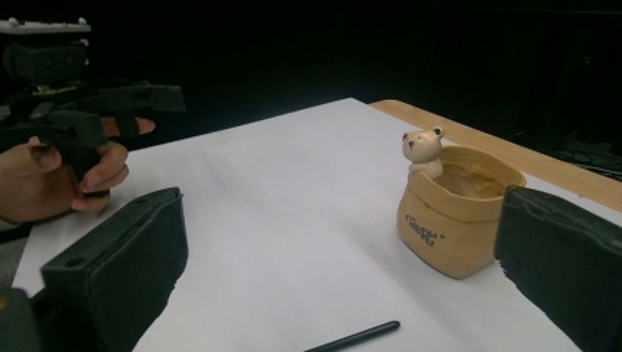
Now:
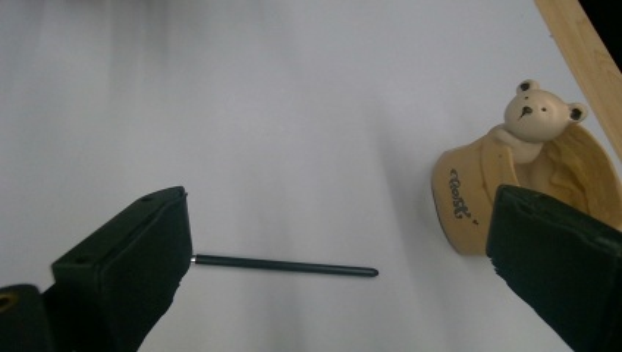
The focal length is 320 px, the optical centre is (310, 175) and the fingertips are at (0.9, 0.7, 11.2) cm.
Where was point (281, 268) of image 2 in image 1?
out of view
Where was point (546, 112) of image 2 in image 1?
[421, 138]
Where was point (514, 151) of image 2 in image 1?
[425, 172]
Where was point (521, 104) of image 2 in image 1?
[407, 143]
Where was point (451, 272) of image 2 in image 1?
[459, 297]
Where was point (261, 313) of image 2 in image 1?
out of view
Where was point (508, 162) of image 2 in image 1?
[427, 179]
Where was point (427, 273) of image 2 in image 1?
[442, 306]
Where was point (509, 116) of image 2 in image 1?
[407, 153]
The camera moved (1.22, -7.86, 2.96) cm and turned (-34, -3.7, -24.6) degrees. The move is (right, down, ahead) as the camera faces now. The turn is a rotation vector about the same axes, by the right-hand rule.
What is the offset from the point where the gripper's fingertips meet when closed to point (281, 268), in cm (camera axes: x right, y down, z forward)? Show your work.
Same point in image 1: out of view, so can't triangulate
Depth by eye: about 20.0 cm
Right of the camera = (x - centre x) * depth / focal length = (281 - 310) * 20.0 / 320 = -1.8 cm
Down from the camera = (y - centre y) * depth / focal length = (268 - 175) * 20.0 / 320 = 5.8 cm
Offset = (right, down, depth) - fingertips = (-1.8, 5.8, 20.0) - (0.9, 0.7, 11.2) = (-2.7, 5.1, 8.8) cm
Between the fingers? no
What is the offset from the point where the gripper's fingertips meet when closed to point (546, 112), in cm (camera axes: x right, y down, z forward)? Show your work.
Same point in image 1: (421, 138)
Lens distortion: small
With the camera's turn undone = (421, 138) rotated by (34, 3.7, 24.6) degrees = (529, -17)
Parallax in y = -17 - 112 = -129 px
Pixels from centre = -17 - 175 = -192 px
Depth = (focal length * move down - pixels from centre * move ahead) / parallax = (320 * (-7.86) - (-192) * 2.96) / (-129) = (-2515.2 - (-568.32)) / (-129) = -1946.88 / (-129) = 15.1 cm
Right of the camera: about 11.3 cm
Down from the camera: about -3.0 cm
Offset = (right, down, depth) - fingertips = (11.3, -3.0, 15.1) - (0.9, 0.7, 11.2) = (10.4, -3.7, 3.9) cm
Between the fingers? no
